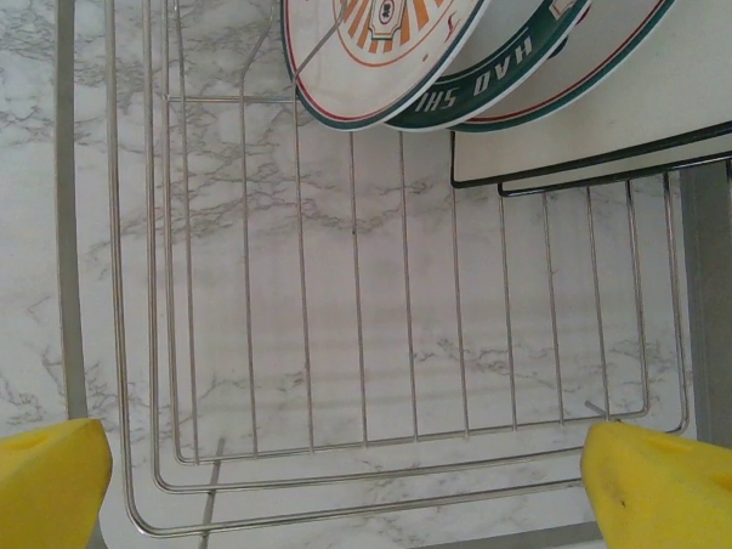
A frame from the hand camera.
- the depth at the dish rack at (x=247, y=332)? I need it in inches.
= 11.0
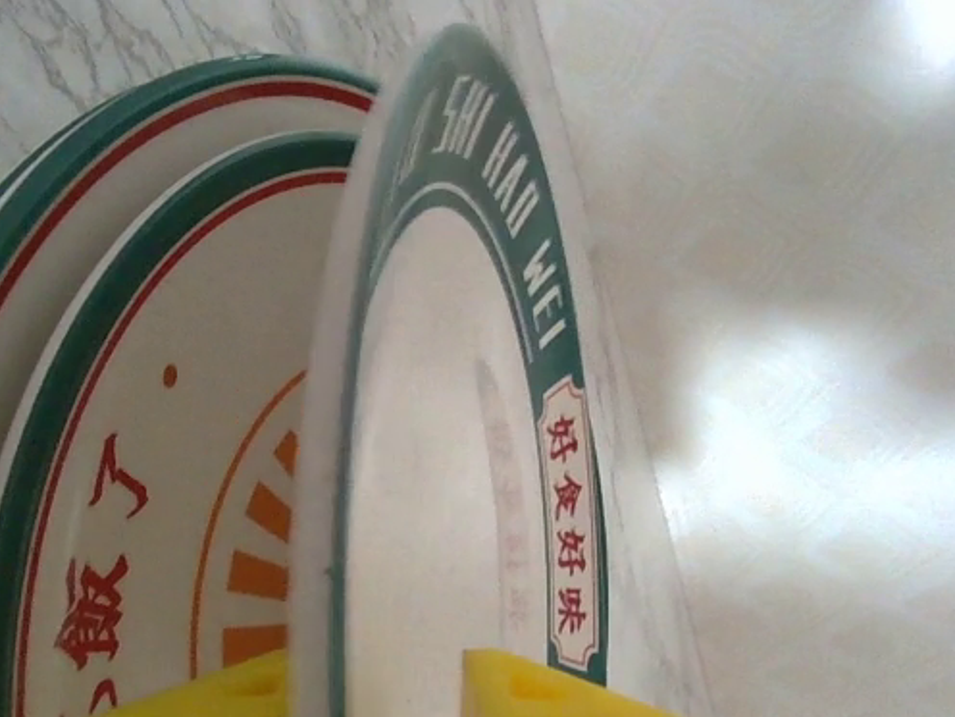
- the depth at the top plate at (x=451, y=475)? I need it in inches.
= 5.6
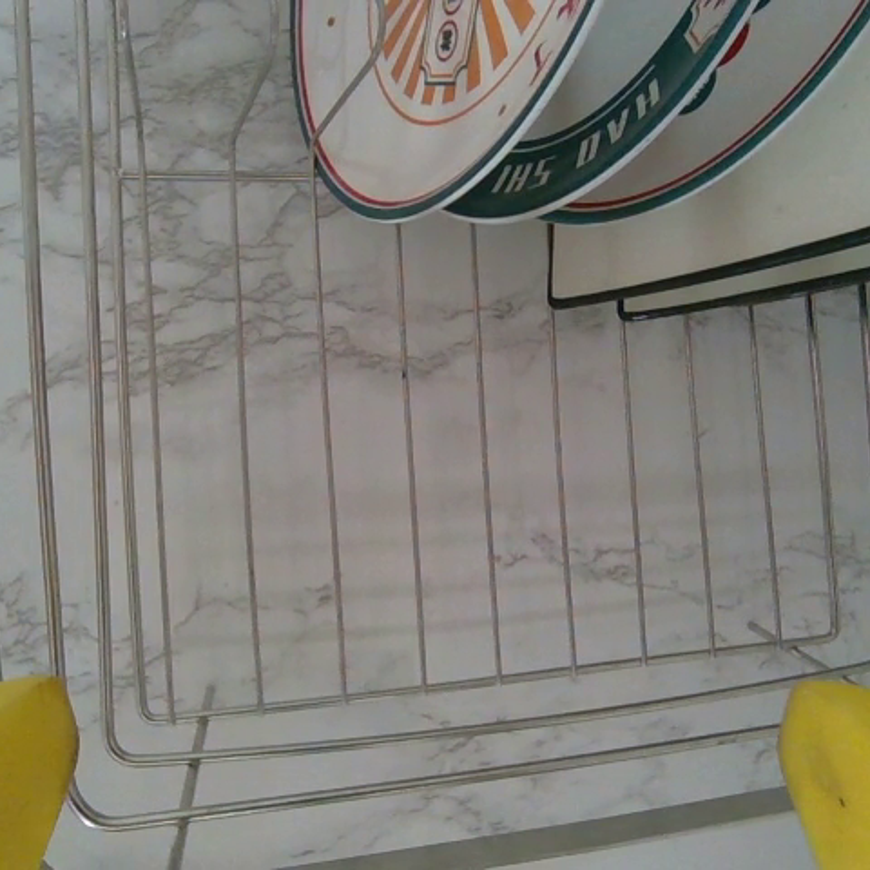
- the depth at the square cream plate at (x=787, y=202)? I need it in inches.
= 8.3
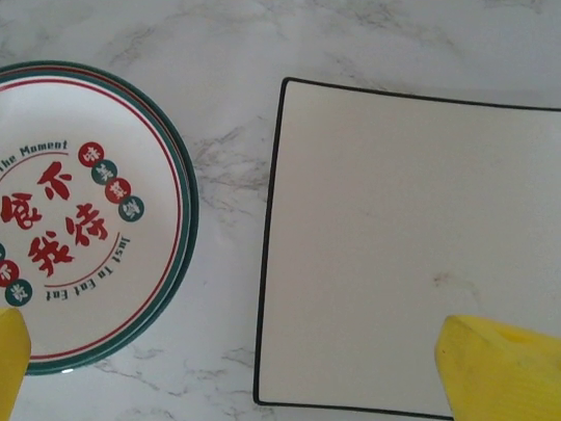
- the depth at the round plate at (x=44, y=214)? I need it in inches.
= 10.0
